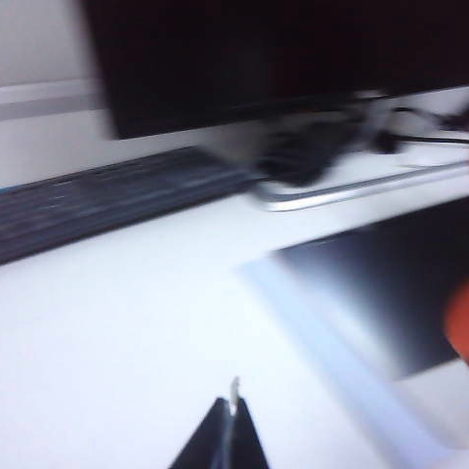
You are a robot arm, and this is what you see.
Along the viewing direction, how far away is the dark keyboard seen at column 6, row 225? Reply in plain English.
Approximately 37.6 cm.
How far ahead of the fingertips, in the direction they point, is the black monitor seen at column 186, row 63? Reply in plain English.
Something like 35.1 cm.
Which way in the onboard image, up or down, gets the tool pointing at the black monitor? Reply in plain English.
In the picture, up.
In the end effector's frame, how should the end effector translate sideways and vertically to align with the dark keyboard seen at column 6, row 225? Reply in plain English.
You'd move 22.0 cm left and 9.5 cm down.
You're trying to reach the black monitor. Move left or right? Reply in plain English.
The answer is left.
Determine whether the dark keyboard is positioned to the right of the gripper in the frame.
no
